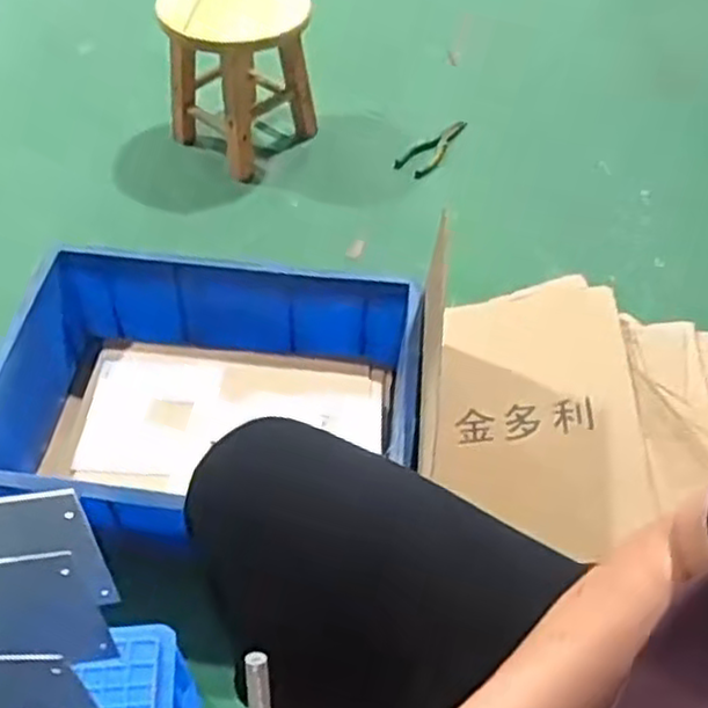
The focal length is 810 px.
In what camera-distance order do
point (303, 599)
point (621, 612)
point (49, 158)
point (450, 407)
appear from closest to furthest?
point (621, 612) → point (303, 599) → point (450, 407) → point (49, 158)

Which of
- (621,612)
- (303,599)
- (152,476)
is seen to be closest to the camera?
(621,612)

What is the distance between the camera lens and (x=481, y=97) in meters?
1.688

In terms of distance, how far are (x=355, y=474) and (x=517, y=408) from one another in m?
0.546

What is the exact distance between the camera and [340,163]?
1623mm

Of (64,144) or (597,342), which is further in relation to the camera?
(64,144)

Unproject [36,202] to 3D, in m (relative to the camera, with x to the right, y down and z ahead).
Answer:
(-0.729, -0.346, 1.857)

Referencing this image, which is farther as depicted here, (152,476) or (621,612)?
(152,476)

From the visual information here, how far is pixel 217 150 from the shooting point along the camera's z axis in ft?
5.342

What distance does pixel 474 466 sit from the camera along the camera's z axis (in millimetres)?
1047

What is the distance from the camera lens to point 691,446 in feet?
3.274

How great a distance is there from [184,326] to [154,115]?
3.401 feet

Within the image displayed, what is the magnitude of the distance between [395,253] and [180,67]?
20.73 inches

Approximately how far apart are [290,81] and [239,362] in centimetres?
70.7

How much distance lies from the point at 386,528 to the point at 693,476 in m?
0.595

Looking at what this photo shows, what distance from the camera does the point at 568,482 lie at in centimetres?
101.8

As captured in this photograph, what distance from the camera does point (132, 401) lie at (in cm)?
103.4

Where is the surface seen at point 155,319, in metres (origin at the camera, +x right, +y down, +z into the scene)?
(-0.281, -0.048, 1.143)

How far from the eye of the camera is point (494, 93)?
1.694m

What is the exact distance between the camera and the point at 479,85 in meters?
1.687

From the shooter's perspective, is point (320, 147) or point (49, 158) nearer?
point (320, 147)

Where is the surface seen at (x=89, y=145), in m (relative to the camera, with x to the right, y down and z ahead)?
(-0.629, -0.494, 1.938)

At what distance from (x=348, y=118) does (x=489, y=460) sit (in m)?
0.803
